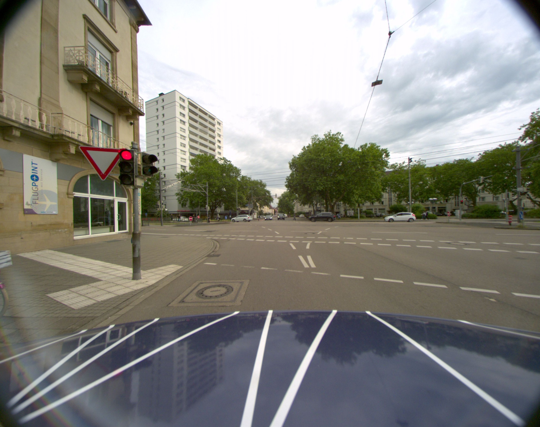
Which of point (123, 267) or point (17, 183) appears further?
point (17, 183)

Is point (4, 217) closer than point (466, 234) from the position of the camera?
Yes

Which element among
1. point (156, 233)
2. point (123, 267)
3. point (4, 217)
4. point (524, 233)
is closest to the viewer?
point (123, 267)

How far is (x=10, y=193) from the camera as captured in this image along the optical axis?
6654mm

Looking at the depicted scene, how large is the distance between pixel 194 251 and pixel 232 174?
5718 cm

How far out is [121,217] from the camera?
1249 cm

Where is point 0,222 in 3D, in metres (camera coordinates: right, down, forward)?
(-9.10, 0.22, 6.39)

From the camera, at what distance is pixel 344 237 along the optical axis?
12.2 metres

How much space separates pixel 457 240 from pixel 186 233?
19.6 meters

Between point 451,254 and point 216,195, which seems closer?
point 451,254

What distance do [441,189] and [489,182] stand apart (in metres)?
11.5

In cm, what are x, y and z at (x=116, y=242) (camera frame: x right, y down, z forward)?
(-879, 154, 1078)

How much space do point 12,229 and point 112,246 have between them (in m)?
3.28

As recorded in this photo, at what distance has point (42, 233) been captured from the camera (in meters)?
7.54

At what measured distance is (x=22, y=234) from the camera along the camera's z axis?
695 centimetres

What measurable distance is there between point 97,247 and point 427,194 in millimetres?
70363

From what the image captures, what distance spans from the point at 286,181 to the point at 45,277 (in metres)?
41.1

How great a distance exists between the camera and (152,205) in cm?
6495

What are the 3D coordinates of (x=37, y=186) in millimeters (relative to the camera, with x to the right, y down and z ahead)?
(-9119, -1124, 7405)

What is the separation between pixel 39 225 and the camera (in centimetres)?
744

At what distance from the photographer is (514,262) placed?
5941mm

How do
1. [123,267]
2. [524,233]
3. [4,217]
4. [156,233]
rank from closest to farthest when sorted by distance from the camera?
[123,267], [4,217], [524,233], [156,233]

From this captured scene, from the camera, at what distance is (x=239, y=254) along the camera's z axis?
26.8 ft
